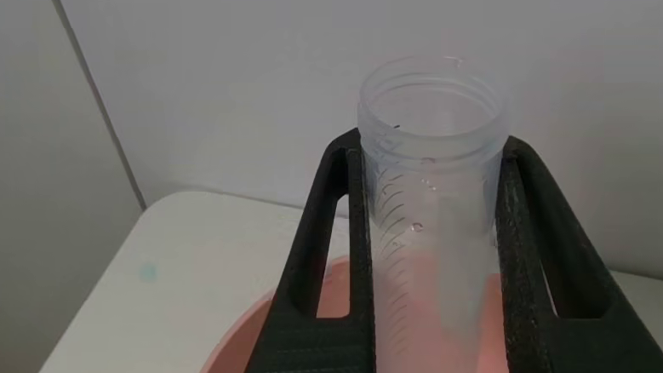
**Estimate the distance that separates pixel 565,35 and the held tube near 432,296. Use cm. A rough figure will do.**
About 13 cm, straight-line.

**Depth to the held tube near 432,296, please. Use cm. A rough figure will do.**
Maybe 13 cm.

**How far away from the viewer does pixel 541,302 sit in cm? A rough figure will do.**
8 cm.

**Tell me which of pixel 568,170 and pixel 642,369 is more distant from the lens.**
Looks like pixel 568,170.

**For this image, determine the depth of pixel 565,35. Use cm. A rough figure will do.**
Maybe 20 cm.

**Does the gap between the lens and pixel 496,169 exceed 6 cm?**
Yes

